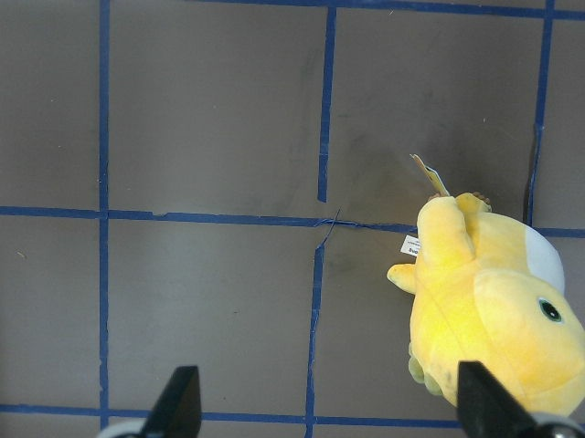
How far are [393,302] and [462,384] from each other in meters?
0.35

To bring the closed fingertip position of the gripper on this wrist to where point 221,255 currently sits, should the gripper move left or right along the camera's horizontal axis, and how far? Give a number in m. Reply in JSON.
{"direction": "left", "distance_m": 0.093}

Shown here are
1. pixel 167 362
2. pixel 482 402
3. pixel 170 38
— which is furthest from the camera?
pixel 167 362

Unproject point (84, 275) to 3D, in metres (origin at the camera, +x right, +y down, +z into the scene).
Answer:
(-0.237, 0.062, 0.480)

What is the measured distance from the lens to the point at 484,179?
0.47m

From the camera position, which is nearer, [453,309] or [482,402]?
[482,402]

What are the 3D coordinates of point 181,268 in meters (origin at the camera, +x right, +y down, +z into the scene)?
(-0.127, 0.055, 0.480)

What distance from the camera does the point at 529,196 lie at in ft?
1.55

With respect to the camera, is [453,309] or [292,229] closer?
[453,309]

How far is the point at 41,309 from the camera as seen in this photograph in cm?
48.3

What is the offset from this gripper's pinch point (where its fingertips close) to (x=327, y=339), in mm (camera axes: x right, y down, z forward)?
(27, 80, 328)

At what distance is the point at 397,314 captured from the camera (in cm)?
48.6

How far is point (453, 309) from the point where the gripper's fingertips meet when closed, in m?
0.19

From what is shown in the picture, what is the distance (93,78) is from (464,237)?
40.9cm

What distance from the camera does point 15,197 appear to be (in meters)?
0.47

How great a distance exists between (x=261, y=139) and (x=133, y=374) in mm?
309

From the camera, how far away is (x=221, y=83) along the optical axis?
0.46m

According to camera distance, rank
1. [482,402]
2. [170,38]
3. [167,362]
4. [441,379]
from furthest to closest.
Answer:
1. [167,362]
2. [170,38]
3. [441,379]
4. [482,402]

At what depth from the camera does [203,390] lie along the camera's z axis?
1.621 feet

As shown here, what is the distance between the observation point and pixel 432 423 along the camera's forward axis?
0.50 metres

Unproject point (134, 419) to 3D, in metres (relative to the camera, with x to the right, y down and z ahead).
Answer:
(-0.187, 0.234, 0.497)

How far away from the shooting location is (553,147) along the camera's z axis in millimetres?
468

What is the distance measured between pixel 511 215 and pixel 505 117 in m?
0.11

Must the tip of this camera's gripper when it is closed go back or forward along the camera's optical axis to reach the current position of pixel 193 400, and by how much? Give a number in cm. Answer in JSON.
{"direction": "back", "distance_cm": 2.3}

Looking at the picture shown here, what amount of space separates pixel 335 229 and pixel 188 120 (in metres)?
0.20

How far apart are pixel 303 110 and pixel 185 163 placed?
0.14 meters
